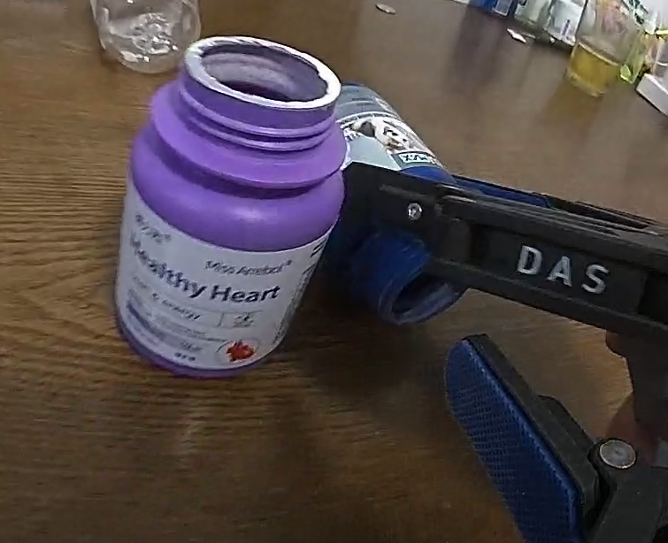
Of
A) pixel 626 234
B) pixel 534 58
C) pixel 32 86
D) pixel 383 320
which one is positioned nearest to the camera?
pixel 626 234

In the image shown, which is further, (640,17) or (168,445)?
(640,17)

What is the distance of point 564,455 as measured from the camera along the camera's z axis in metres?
0.078

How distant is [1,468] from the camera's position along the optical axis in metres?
0.128

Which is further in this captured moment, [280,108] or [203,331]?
[203,331]

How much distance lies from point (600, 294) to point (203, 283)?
100 millimetres

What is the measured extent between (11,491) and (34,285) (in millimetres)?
79

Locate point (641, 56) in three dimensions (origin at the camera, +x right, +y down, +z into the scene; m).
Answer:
(0.510, -0.306, 0.726)

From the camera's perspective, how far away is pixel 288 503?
0.156m

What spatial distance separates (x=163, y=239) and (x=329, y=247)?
0.265ft

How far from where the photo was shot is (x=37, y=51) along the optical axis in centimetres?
28.4

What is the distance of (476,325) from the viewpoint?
0.785 feet

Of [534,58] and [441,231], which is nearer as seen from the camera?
[441,231]

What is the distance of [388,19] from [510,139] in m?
0.232

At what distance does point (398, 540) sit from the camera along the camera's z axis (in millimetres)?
158

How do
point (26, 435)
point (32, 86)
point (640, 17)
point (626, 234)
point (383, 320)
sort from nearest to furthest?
point (626, 234) → point (26, 435) → point (383, 320) → point (32, 86) → point (640, 17)

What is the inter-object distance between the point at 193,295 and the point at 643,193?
0.426m

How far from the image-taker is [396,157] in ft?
0.642

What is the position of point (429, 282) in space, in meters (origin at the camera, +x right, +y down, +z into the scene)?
(0.035, 0.005, 0.198)

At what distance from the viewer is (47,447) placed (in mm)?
139

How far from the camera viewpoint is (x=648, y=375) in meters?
0.138

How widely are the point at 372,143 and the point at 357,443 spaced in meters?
0.107

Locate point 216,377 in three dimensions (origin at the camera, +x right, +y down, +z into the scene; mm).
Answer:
(-37, 35, 175)
